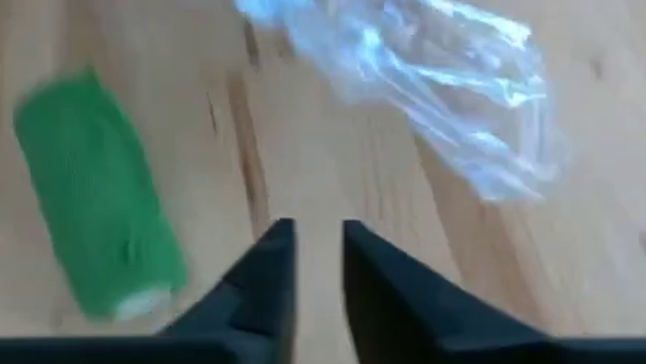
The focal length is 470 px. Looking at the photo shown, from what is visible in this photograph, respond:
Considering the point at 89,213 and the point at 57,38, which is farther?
the point at 57,38

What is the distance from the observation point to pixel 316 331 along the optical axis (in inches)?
8.13

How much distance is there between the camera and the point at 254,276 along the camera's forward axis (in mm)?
77

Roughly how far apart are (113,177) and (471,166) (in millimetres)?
167

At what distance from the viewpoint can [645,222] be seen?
0.237 meters

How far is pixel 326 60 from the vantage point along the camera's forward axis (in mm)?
252

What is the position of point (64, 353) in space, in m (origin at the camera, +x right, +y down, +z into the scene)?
(-0.020, 0.013, 0.034)

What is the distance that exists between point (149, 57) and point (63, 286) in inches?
4.88

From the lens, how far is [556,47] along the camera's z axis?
26.7cm

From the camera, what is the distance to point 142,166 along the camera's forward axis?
0.648 ft

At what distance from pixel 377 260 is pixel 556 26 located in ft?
0.802

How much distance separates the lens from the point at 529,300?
8.67 inches

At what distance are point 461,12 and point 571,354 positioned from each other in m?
0.263

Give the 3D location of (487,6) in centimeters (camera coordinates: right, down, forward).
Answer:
(9.3, -10.0, 27.3)

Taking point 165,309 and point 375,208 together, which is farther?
point 375,208

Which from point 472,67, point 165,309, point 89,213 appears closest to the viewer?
point 89,213

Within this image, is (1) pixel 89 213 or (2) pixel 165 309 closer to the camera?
(1) pixel 89 213

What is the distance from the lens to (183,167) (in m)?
0.225

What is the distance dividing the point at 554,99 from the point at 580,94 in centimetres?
1.5

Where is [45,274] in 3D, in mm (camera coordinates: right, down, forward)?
(-126, 42, 203)

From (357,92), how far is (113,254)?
0.469ft

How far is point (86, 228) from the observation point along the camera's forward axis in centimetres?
17.6

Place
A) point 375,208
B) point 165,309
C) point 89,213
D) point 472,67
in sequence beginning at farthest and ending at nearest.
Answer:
point 472,67 → point 375,208 → point 165,309 → point 89,213
